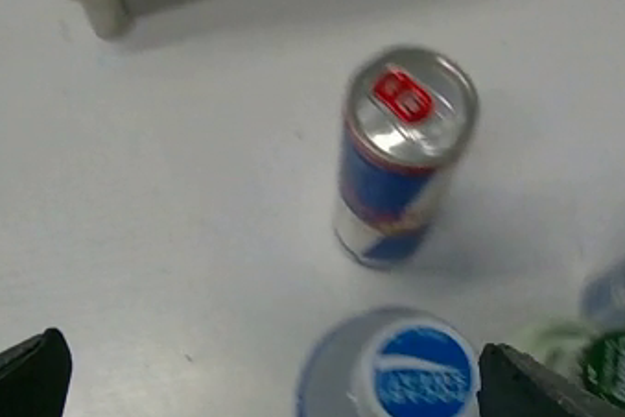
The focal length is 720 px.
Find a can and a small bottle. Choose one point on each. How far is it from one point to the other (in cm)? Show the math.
Can: pixel (410, 109), depth ≈ 27.7 cm
Small bottle: pixel (624, 368), depth ≈ 21.2 cm
Offset in the image plane ≈ 10.5 cm
Depth offset = 27.7 − 21.2 = 6.5 cm
Total distance = √(offset in the image plane² + depth offset²) = √(10.5² + 6.5²) = 12.3 cm
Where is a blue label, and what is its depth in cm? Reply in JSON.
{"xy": [423, 375], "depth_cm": 17.3}
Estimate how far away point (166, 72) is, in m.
0.435
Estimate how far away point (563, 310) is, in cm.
38.9
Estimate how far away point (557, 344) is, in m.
0.254
